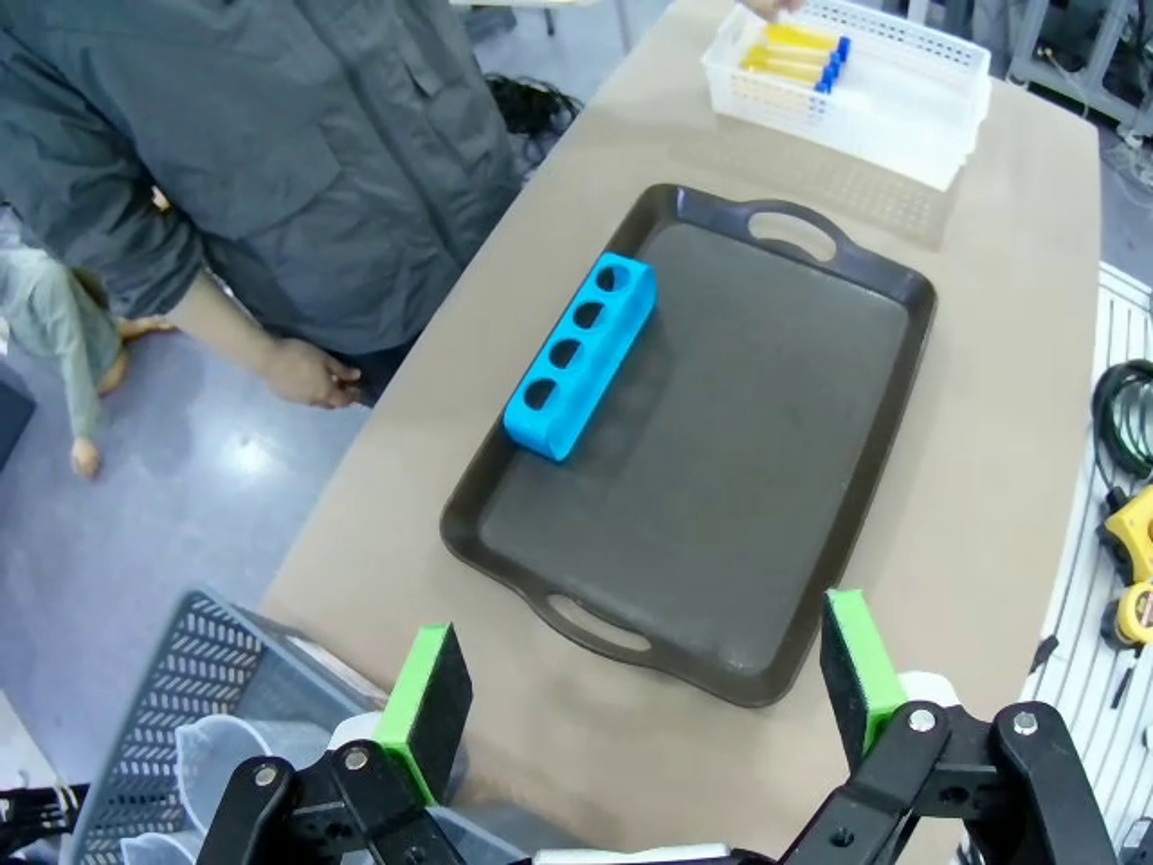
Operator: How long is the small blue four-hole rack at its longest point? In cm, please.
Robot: 17.4 centimeters
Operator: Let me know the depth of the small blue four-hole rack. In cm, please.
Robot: 49.4 centimeters
